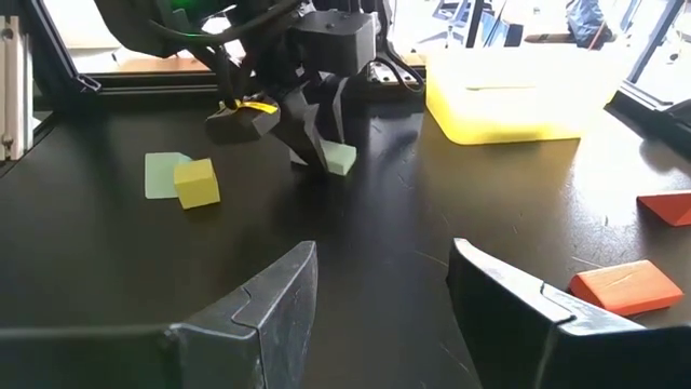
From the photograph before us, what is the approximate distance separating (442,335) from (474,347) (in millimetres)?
144

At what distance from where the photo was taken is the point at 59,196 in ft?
1.014

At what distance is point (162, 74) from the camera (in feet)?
1.535

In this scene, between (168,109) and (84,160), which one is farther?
(168,109)

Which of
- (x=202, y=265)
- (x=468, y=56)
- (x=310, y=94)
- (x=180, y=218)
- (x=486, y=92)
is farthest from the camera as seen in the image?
(x=468, y=56)

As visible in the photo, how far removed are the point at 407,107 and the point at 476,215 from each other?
0.681 feet

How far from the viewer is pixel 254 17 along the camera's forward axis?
0.804ft

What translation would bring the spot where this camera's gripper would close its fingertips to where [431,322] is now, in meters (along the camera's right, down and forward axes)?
(0.040, 0.063, 0.118)

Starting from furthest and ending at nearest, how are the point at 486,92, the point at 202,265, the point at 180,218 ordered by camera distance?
the point at 486,92, the point at 180,218, the point at 202,265

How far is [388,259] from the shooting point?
26.6 centimetres

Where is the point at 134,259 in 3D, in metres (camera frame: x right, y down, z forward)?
(-0.161, 0.047, 0.257)

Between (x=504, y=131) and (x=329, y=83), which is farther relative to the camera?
(x=504, y=131)

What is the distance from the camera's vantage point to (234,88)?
248mm

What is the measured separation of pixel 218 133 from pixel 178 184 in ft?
0.233

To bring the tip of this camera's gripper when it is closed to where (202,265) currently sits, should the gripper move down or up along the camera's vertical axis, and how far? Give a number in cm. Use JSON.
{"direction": "down", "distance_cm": 3.2}

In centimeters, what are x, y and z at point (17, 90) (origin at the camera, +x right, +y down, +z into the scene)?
(-34.5, -10.9, 36.0)

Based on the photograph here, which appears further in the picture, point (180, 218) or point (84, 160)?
point (84, 160)

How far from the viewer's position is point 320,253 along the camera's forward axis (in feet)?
0.880

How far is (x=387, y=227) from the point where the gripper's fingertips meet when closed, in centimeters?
18.4

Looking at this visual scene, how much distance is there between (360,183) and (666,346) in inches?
11.78

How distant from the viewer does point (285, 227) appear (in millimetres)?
288

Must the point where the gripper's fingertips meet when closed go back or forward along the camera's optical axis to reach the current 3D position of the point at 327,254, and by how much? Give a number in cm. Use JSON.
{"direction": "forward", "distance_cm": 15.8}

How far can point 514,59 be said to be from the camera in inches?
17.45

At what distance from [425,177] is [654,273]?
0.187 metres

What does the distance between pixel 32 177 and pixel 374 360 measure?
0.355 metres

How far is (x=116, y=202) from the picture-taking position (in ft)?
0.997

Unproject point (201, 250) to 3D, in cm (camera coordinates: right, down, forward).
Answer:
(-11.5, 4.1, 26.6)
